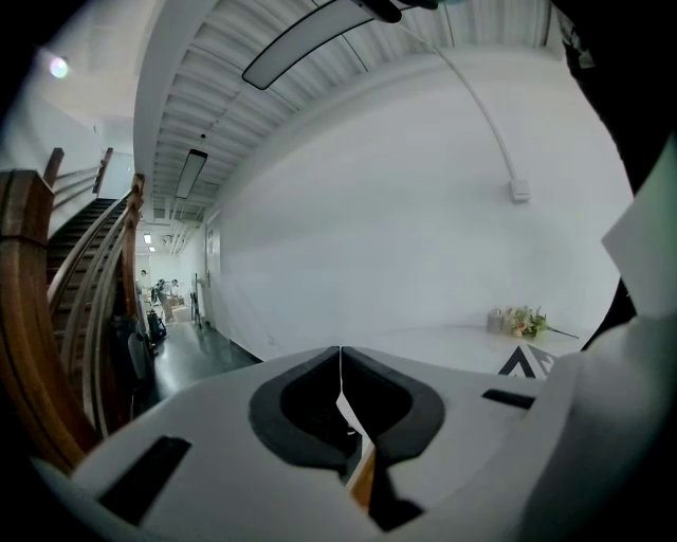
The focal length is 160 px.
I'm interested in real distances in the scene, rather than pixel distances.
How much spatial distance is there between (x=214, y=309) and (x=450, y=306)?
3.36 metres

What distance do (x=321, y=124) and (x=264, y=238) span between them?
3.478ft

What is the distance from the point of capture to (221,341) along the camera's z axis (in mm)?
2154

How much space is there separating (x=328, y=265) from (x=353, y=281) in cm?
19.6

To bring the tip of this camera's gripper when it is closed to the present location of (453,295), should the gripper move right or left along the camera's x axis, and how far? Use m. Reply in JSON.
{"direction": "right", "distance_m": 0.501}

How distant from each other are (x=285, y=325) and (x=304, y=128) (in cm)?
166.9

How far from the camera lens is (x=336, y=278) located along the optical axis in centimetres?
95.1

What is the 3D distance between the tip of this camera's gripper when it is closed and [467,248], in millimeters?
731

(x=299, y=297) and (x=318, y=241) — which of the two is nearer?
(x=318, y=241)

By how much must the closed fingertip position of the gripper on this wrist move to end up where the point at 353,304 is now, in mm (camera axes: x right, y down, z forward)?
(80, 142, 784)

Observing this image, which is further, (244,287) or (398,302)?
(244,287)

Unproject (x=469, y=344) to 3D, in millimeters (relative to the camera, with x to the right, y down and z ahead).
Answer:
(475, 272, 454)

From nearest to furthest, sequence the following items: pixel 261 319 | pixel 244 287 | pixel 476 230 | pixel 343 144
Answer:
pixel 476 230 < pixel 343 144 < pixel 261 319 < pixel 244 287

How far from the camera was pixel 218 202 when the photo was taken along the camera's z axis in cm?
214.0

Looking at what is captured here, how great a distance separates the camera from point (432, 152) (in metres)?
0.61

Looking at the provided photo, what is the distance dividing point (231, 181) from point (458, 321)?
283.6 centimetres

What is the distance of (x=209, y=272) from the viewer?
2436mm

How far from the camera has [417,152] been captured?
0.65 metres

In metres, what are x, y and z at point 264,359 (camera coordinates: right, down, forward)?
(-0.799, 0.975, 1.518)

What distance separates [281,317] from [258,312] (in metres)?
0.40

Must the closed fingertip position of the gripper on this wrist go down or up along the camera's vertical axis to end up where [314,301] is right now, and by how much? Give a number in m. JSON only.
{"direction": "down", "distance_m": 0.157}

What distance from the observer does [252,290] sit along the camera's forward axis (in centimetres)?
153.3

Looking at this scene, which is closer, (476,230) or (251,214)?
(476,230)

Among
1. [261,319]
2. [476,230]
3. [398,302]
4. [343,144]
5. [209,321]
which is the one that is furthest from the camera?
[209,321]

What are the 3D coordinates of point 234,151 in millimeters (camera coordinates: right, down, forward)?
(-1278, -1453, 1487)

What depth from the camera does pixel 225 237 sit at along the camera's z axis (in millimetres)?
1924

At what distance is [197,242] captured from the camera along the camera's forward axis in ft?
9.46
